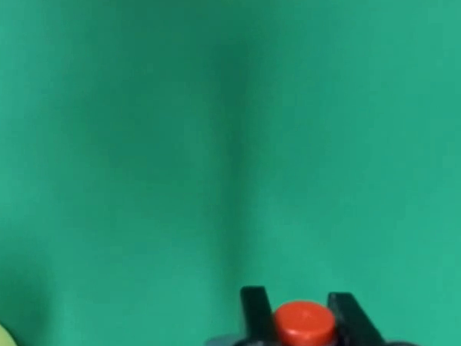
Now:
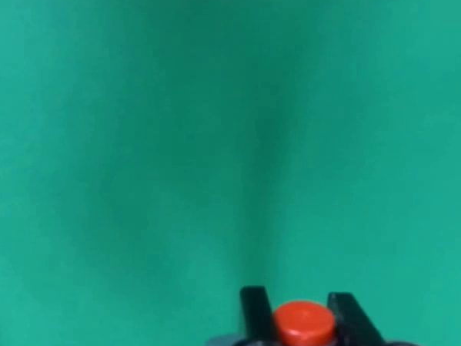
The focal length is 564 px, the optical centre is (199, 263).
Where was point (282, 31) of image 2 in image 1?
out of view
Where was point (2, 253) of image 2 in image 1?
[52, 186]
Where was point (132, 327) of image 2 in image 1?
[177, 253]
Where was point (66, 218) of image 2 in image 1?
[108, 148]
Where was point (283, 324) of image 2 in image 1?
on the gripper
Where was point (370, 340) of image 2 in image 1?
on the gripper
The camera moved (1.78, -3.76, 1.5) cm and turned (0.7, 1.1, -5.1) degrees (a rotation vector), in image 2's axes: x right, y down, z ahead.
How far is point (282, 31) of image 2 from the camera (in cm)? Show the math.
Match in image 1: out of view, so can't triangulate
Estimated depth ≈ 27.6 cm
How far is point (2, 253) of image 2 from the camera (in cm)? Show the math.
Match in image 1: (52, 186)
Lens distortion: small
With the camera's turn undone = (52, 186) rotated by (-0.7, -1.1, 5.1) degrees = (48, 179)
Shift in y = 179 - 253 = -74 px
Pixels from centre = 179 - 263 = -84 px
Depth = (focal length * move down - pixels from centre * move ahead) / shift = (564 * (-3.76) - (-84) * 1.5) / (-74) = (-2120.64 - (-126)) / (-74) = -1994.64 / (-74) = 27.0 cm
